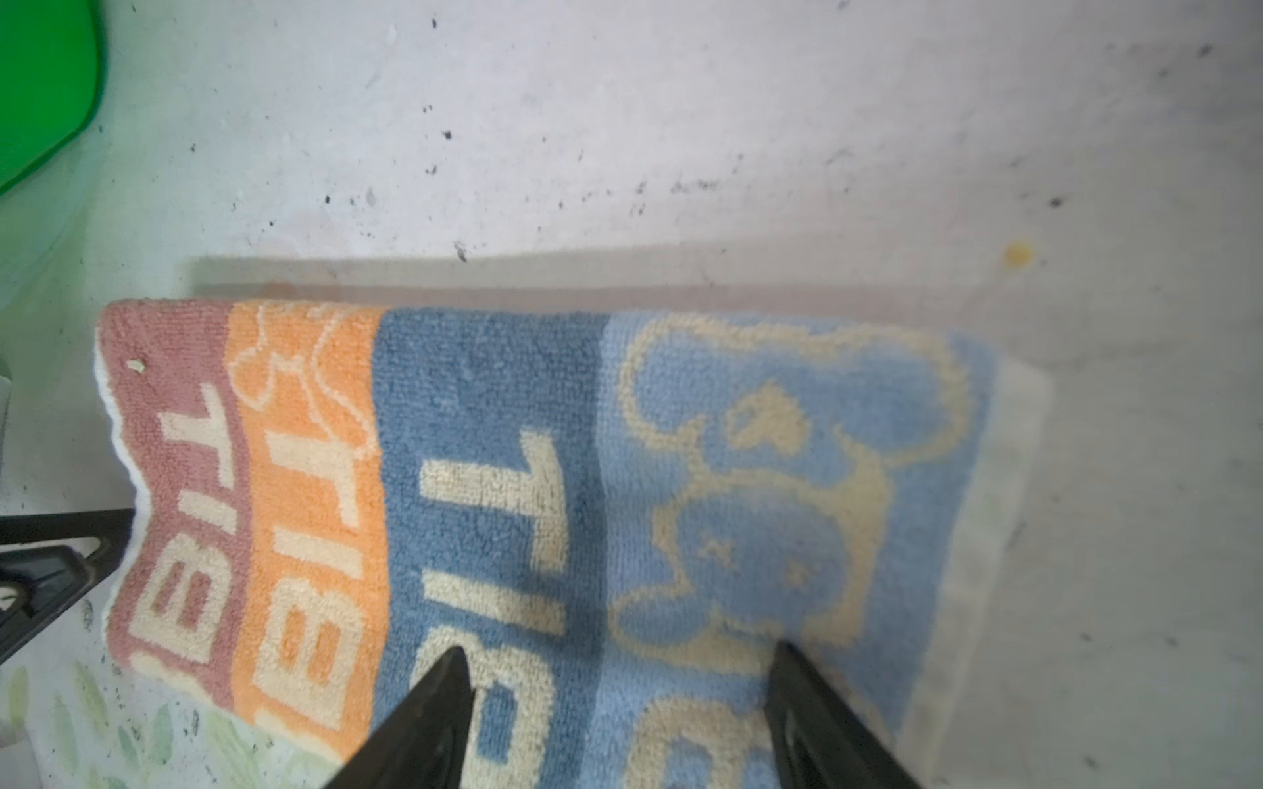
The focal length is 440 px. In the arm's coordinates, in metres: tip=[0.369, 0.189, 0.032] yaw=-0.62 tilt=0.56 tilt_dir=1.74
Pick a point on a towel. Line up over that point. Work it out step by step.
Towel: pixel (607, 500)
Going straight down, the gripper lands at: (629, 648)
Gap right in the image ≈ -0.003 m
Gap up in the image ≈ 0.032 m
Image right, in the arm's axes = (cos(yaw), sin(yaw)) = (cos(-0.62), sin(-0.62)) = (0.814, -0.581)
Image up, in the arm's axes = (-sin(yaw), cos(yaw)) = (0.581, 0.814)
Move = gap right × image right + gap up × image up = -0.003 × (0.814, -0.581) + 0.032 × (0.581, 0.814) = (0.016, 0.028) m
New position = tip + move = (0.369, 0.189) + (0.016, 0.028) = (0.385, 0.217) m
Length of the move = √(0.016² + 0.028²) = 0.032 m
Already lined up (within 0.02 m)? 0.032 ≥ 0.02, so no
